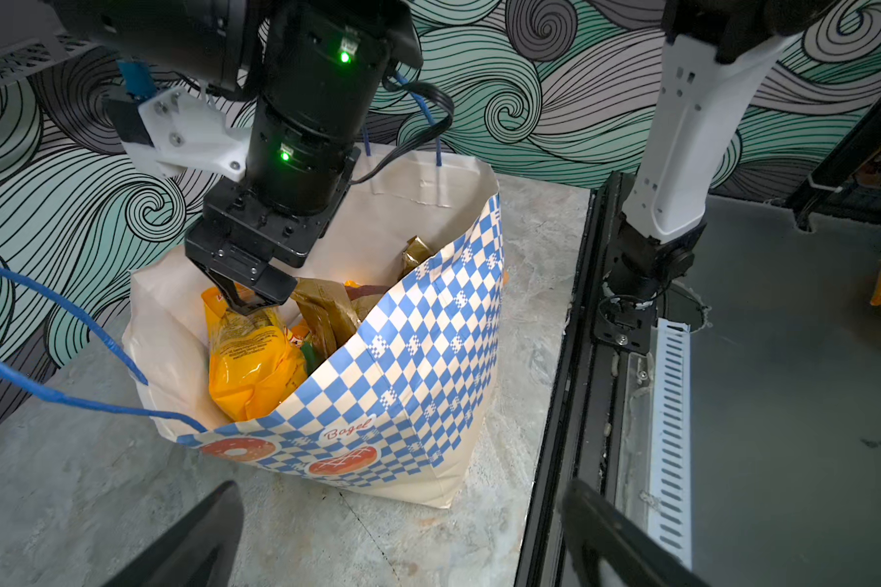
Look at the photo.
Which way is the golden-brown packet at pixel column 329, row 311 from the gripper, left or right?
left

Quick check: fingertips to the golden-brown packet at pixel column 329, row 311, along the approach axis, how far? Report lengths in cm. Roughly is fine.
around 23cm

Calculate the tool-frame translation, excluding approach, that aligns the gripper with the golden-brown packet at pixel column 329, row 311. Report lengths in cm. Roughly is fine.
7cm to the left, 7cm down

